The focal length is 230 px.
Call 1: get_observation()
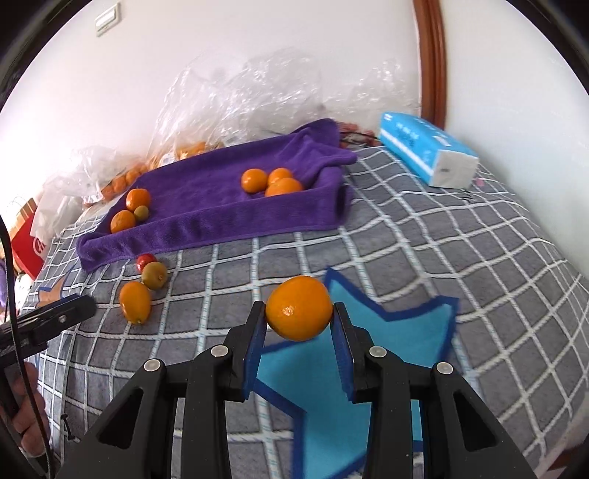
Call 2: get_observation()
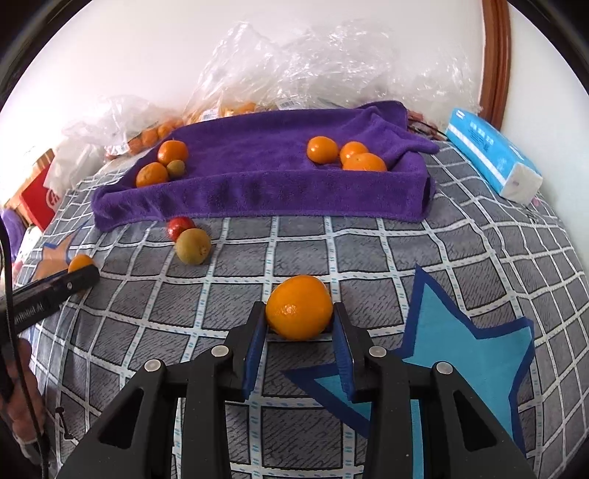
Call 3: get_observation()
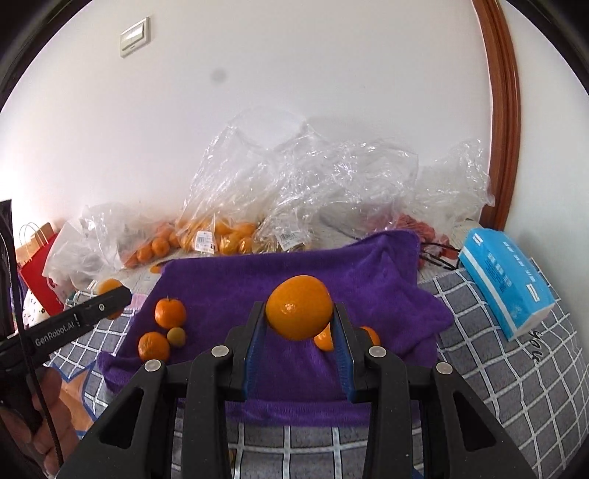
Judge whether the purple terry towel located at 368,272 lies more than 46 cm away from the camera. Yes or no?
No
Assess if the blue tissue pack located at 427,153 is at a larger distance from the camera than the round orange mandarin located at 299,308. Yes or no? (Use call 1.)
Yes
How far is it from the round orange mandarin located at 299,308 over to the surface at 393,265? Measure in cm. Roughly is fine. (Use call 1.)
10 cm
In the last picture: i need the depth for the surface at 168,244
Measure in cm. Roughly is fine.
42 cm
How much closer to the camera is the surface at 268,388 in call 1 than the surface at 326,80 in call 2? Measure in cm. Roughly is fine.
17 cm
